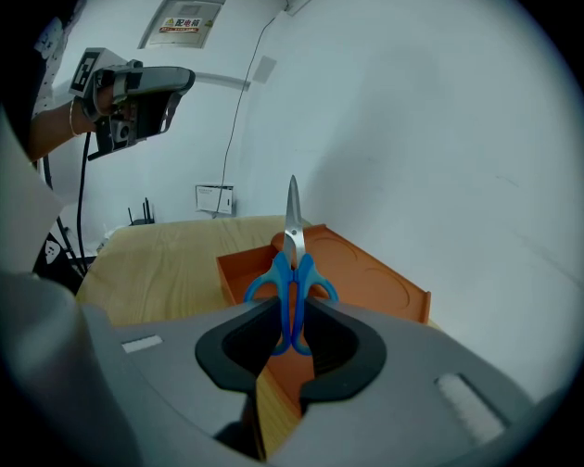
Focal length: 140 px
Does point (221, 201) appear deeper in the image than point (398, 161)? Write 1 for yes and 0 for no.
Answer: 1
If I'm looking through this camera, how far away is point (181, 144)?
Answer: Point (181, 144) sits about 72.7 cm away.
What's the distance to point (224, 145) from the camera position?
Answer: Its depth is about 88.0 cm.
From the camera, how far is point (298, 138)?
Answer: The camera is 48.6 cm from point (298, 138).
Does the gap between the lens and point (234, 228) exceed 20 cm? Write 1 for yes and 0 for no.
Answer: 1
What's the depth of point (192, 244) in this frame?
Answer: 27.7 cm.
